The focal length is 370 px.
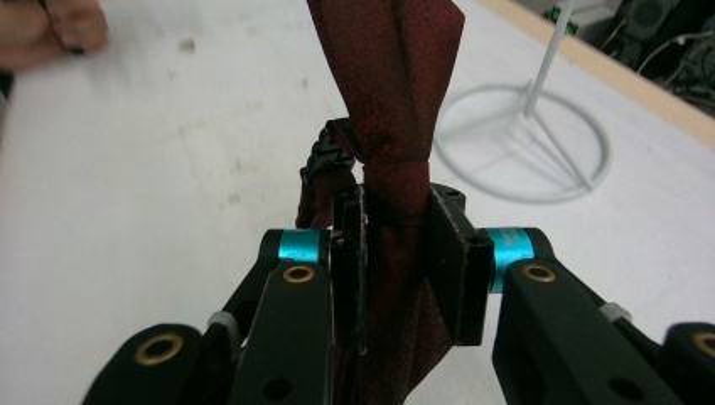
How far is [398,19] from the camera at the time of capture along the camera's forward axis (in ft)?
0.28

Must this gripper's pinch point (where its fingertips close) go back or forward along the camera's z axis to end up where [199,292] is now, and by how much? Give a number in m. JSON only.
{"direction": "forward", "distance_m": 0.108}

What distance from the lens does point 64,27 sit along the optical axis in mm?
364

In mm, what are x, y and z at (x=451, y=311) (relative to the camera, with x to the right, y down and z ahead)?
(20, 24, 80)

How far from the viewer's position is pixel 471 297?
2.98 inches

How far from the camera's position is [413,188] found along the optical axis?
9.4cm

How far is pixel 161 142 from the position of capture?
0.994 feet

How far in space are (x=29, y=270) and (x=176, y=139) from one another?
134 millimetres

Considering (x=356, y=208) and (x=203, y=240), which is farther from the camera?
(x=203, y=240)

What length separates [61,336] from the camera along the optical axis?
206mm

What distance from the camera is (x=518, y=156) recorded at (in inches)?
11.16

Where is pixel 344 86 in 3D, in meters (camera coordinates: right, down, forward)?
(-0.003, -0.028, 0.088)

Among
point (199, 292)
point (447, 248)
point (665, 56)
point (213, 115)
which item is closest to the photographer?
point (447, 248)

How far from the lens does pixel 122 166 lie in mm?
287

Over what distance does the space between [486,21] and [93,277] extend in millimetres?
440

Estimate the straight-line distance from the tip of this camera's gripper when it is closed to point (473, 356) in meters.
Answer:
0.12

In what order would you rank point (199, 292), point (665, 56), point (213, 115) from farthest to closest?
point (665, 56) → point (213, 115) → point (199, 292)

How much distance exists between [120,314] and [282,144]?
16.1 centimetres

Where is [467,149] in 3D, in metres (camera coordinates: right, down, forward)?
(0.087, -0.041, 0.288)

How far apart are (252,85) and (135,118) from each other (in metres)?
0.11

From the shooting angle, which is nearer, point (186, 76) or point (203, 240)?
point (203, 240)

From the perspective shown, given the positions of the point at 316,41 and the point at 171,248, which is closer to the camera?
the point at 171,248

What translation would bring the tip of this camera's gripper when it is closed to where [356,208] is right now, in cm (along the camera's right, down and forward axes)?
(-0.9, -0.5, -2.6)

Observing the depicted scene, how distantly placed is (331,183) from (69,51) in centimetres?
44.6

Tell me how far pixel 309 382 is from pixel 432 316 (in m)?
0.06

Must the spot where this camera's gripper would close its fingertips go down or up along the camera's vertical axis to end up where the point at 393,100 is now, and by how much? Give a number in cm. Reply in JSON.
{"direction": "up", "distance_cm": 3.1}

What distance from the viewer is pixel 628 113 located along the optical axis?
31.3 cm
